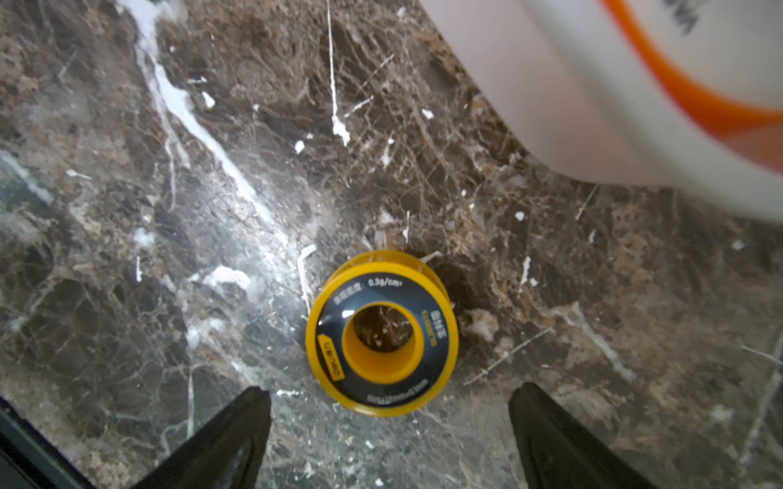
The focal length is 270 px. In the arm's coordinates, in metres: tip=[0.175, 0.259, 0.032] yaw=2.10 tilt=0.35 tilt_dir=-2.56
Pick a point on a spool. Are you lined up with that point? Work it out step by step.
Spool: at (381, 384)
Going straight down, the gripper lands at: (392, 390)
Error right in the image ≈ -0.003 m
Error up in the image ≈ 0.002 m
Image right, in the arm's axes = (cos(yaw), sin(yaw)) = (cos(2.10), sin(2.10)) = (-0.505, 0.863)
Image up, in the arm's axes = (-sin(yaw), cos(yaw)) = (-0.863, -0.505)
Move = error right × image right + error up × image up = -0.003 × (-0.505, 0.863) + 0.002 × (-0.863, -0.505) = (0.000, -0.004) m
Target = tip + move = (0.175, 0.259) + (0.000, -0.004) = (0.175, 0.255) m
Length of the move = √(0.000² + (-0.004)²) = 0.004 m
Lined up (within 0.02 m)? 0.004 < 0.02, so yes
